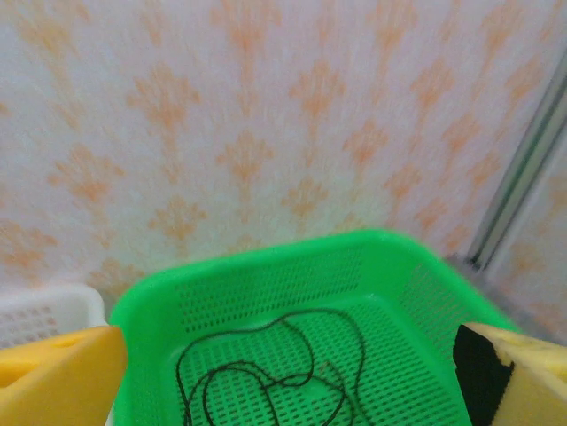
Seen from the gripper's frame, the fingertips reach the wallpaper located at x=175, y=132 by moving 3.8 in left, 0.1 in up and 9.4 in forward.
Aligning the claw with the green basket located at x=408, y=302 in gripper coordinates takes 6.5 in right and 9.1 in down.
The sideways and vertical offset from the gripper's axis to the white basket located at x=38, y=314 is 9.4 in left and 6.5 in down.
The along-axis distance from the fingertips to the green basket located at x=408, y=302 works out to 11.5 in.
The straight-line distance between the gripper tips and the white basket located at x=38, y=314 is 13.6 in.
